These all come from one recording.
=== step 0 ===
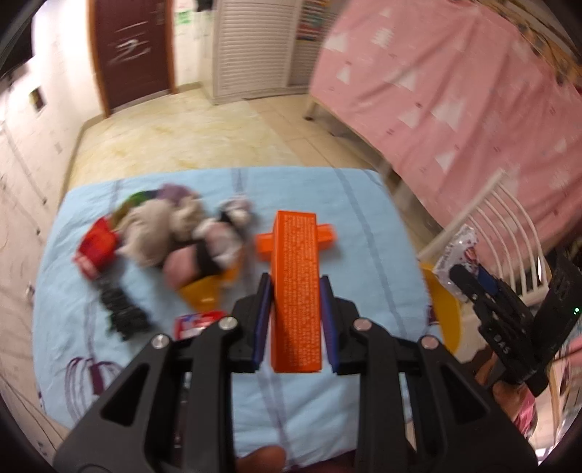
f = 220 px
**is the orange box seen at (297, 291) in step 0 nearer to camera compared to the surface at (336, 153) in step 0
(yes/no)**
Yes

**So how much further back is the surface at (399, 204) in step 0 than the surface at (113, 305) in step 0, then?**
1210 mm

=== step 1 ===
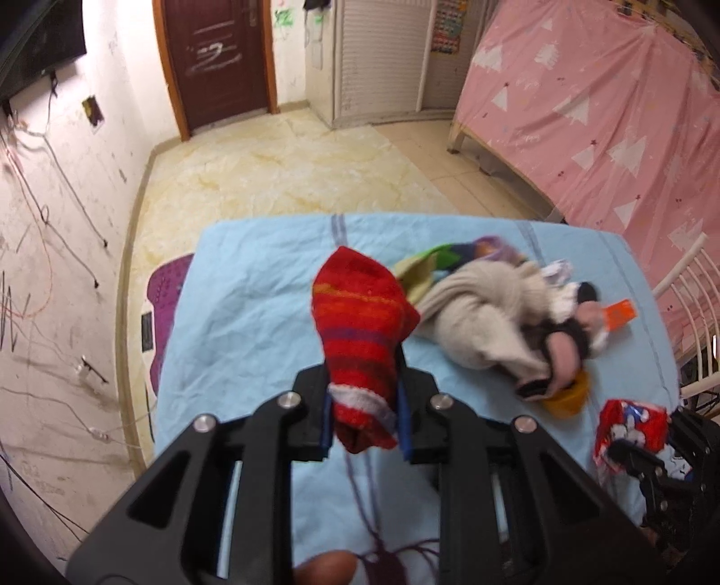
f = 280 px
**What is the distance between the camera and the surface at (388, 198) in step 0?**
357 mm

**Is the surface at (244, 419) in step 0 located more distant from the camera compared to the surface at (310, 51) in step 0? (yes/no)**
No

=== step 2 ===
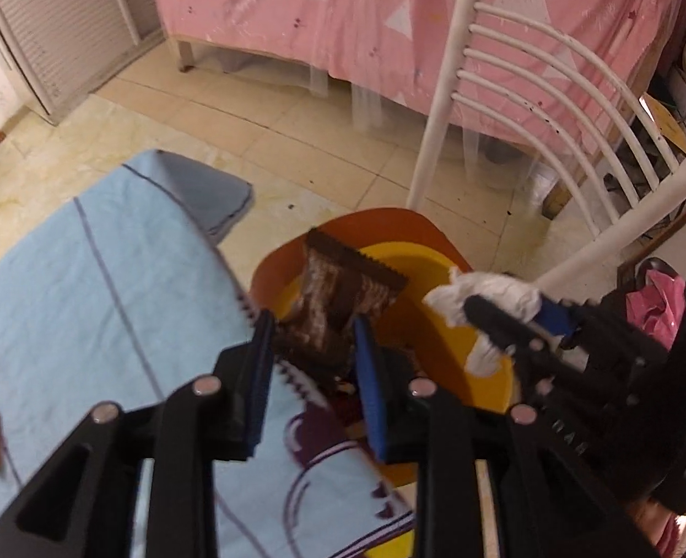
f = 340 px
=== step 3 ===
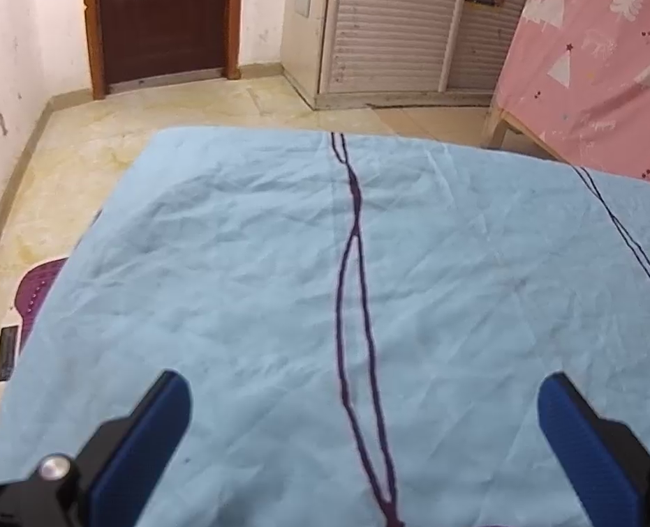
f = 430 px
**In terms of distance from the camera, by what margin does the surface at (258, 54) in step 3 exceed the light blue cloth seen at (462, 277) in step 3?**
2224 mm

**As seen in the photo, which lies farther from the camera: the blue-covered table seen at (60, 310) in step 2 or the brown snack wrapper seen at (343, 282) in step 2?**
The blue-covered table

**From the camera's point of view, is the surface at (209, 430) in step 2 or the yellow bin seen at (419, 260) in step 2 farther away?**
The yellow bin seen at (419, 260) in step 2

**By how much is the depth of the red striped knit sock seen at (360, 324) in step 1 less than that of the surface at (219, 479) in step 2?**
58 mm

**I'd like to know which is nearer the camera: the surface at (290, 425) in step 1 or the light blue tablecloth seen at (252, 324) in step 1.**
The surface at (290, 425) in step 1

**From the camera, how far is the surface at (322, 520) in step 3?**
120 mm

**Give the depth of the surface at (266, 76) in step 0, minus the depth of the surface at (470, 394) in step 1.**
1673 mm

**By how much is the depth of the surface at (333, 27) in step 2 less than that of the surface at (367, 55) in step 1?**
488 mm

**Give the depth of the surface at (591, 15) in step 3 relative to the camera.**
1252 mm

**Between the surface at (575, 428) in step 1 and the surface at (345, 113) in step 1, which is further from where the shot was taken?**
The surface at (345, 113) in step 1

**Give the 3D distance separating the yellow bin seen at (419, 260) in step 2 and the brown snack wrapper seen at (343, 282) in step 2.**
247 mm

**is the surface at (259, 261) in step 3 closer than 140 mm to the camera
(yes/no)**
No

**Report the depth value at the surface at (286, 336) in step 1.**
193 mm

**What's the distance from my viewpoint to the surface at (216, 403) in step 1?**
160 mm

